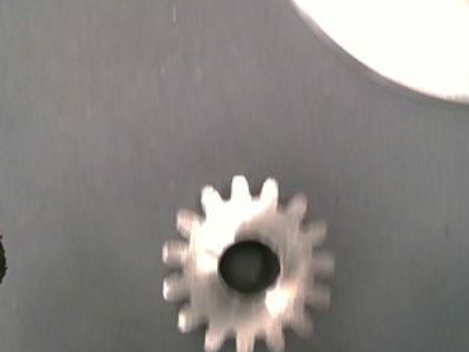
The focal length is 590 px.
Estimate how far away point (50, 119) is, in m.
0.159
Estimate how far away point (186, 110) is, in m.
0.165
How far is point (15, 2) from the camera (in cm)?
16.3
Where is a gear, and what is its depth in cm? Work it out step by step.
Location: (243, 304)
Edges: (164, 262), (318, 277)
Span in pixels = √((318 − 164)² + (277 − 262)²) = 155 px
Actual span ≈ 3.7 cm
Distance from the camera = focal length × actual span ÷ span in pixels = 590 × 3.7 ÷ 155 = 14.1 cm
